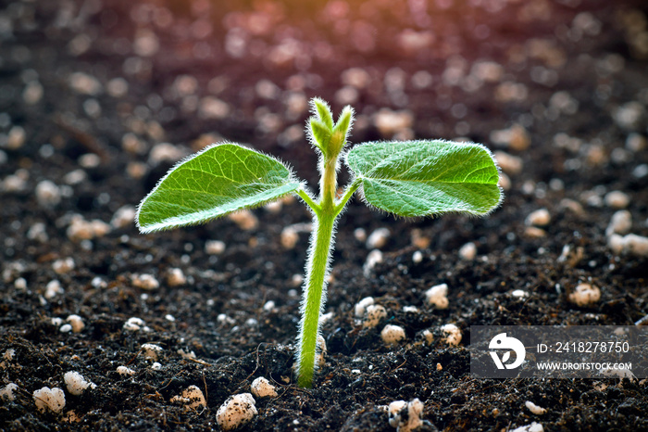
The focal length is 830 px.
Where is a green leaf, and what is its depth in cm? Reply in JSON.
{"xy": [214, 186], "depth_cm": 17.4}
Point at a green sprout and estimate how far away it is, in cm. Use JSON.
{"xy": [369, 172], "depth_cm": 17.8}
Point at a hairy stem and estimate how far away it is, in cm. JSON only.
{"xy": [319, 235], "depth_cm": 17.8}
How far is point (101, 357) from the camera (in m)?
0.195
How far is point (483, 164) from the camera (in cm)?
17.4
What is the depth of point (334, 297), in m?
0.226
